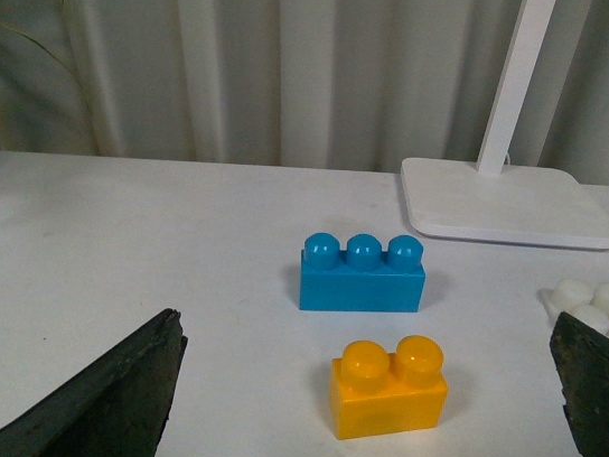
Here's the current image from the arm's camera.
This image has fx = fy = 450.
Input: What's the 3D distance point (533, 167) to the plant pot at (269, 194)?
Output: This photo doesn't show any plant pot.
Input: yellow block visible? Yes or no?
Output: Yes
